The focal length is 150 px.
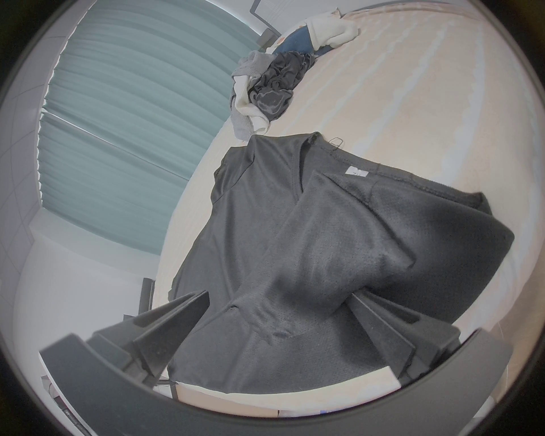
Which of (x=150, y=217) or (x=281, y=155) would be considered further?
(x=150, y=217)

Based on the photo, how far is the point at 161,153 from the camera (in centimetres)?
127.2

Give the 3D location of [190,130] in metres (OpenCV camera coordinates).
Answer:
(-0.836, -0.892, 1.237)

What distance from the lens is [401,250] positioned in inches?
2.54

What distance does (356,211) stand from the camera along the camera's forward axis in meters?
0.092

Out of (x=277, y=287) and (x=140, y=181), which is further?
(x=140, y=181)

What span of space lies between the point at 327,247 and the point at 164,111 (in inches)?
69.72

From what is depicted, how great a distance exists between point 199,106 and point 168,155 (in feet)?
2.010

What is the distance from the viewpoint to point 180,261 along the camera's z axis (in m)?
0.459

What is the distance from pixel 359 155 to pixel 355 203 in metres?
0.059

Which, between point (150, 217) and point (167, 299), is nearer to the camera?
point (167, 299)

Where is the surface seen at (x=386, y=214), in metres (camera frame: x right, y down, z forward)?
(0.074, -0.002, 0.080)

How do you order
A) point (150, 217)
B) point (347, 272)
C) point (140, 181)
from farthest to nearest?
1. point (150, 217)
2. point (140, 181)
3. point (347, 272)

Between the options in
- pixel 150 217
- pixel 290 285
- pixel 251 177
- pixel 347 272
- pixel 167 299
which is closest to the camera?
pixel 347 272

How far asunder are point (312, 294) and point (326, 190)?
8.3 centimetres

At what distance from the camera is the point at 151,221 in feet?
5.670

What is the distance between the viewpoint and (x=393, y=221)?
76mm

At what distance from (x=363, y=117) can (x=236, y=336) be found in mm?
281

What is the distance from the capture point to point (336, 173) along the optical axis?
13.1 centimetres

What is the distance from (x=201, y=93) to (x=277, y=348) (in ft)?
5.709

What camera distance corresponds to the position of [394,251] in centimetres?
6.4

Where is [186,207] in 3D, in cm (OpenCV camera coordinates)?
(-46.7, -5.6, 73.5)

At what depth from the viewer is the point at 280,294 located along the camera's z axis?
110 mm
